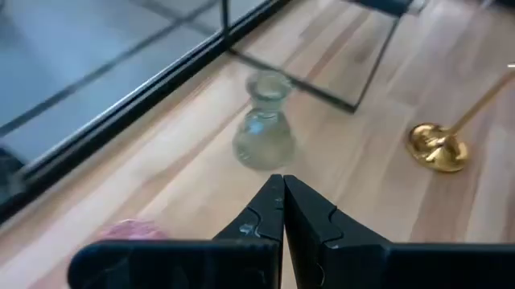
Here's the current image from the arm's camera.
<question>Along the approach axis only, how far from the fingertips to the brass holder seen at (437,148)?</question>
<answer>~177 mm</answer>
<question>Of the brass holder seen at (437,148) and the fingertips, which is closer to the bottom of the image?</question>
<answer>the fingertips</answer>
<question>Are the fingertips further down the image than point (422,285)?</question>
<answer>no</answer>
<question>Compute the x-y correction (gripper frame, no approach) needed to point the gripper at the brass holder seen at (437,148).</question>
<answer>right 189 mm, then down 46 mm</answer>
